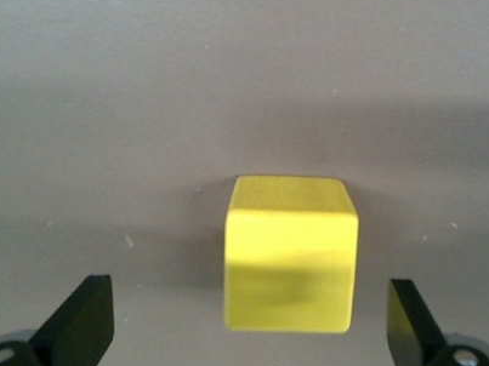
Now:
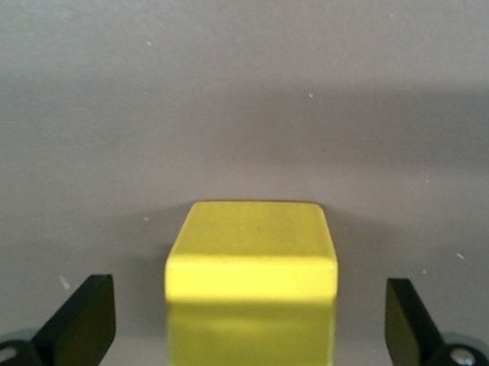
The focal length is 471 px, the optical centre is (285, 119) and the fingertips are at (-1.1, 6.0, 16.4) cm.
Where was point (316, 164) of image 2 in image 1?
[338, 147]
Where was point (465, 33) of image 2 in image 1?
[461, 43]
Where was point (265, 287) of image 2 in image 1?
[302, 235]
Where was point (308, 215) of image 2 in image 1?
[333, 186]
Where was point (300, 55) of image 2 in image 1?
[327, 58]
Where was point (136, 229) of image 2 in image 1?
[190, 198]
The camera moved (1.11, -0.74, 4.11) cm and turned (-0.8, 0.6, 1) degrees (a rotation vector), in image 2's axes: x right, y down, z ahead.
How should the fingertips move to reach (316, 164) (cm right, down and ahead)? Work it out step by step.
In image 1: (338, 147)
Lens distortion: small
With the camera's turn undone = (338, 147) rotated by (0.8, -0.6, -1) degrees = (333, 139)
Disparity in y = 139 - 164 = -25 px
Pixels from centre = 139 - 119 = 20 px
Depth = (focal length · move down - pixels from centre · move ahead) / disparity = (471 · (-0.74) - 20 · 4.11) / (-25) = (-348.54 - 82.2) / (-25) = -430.74 / (-25) = 17.2 cm
Right of the camera = (x - centre x) · depth / focal length = (316 - 285) · 17.2 / 471 = 1.1 cm
Down from the camera = (y - centre y) · depth / focal length = (164 - 119) · 17.2 / 471 = 1.6 cm
Offset = (right, down, depth) - fingertips = (1.1, 1.6, 17.2) - (-1.1, 6.0, 16.4) = (2.2, -4.4, 0.8) cm
Between the fingers? no
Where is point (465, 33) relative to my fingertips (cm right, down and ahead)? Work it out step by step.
In image 1: (461, 43)
Lens distortion: small, but the parallax is too slight for a reliable depth
Depth ≈ 17.0 cm
Right of the camera = (x - centre x) · depth / focal length = (465 - 285) · 17.0 / 471 = 6.5 cm
Down from the camera = (y - centre y) · depth / focal length = (33 - 119) · 17.0 / 471 = -3.1 cm
Offset = (right, down, depth) - fingertips = (6.5, -3.1, 17.0) - (-1.1, 6.0, 16.4) = (7.6, -9.1, 0.6) cm
Between the fingers? no
